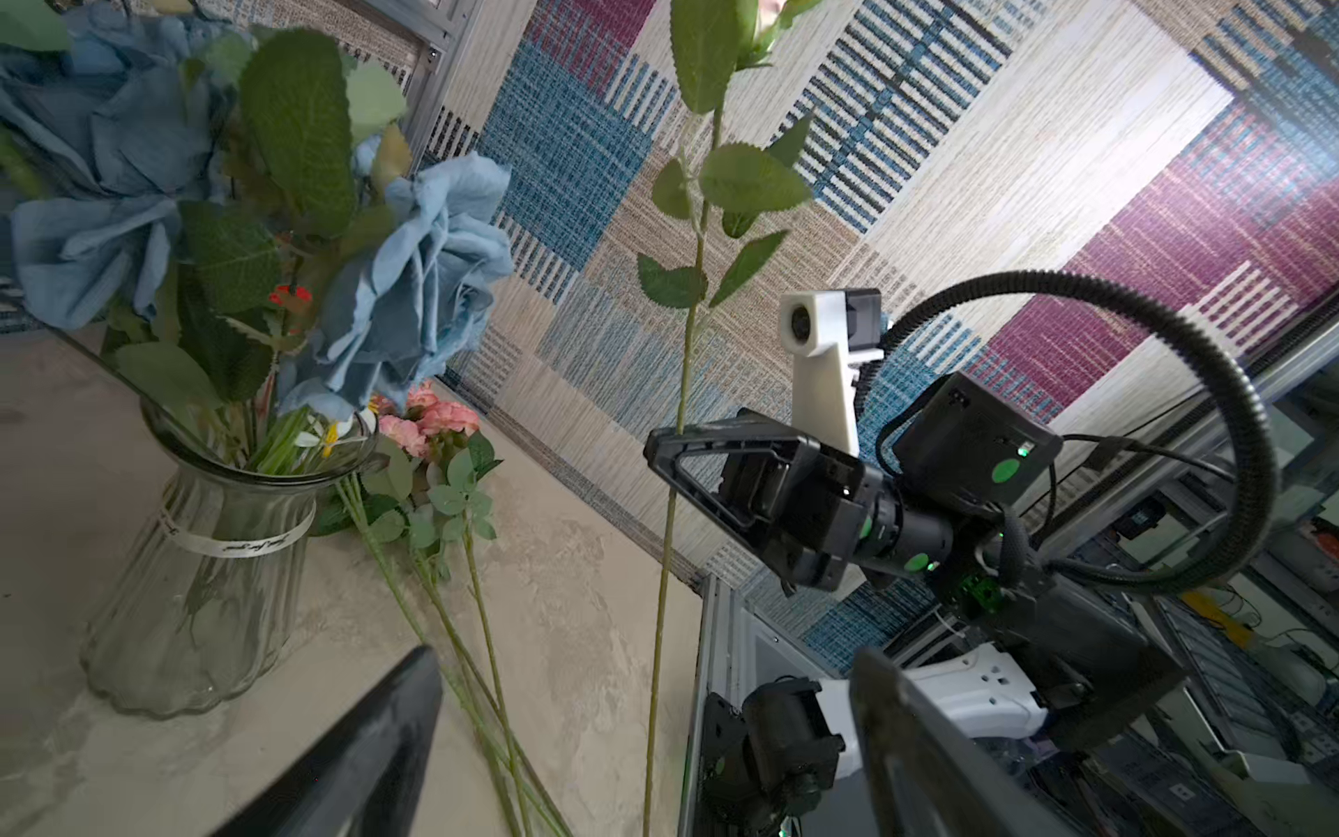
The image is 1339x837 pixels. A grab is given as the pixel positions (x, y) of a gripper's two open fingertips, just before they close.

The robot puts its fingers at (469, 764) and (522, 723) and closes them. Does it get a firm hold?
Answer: Yes

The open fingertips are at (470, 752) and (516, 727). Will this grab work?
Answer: Yes

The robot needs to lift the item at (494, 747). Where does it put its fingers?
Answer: [[476, 753], [513, 725]]

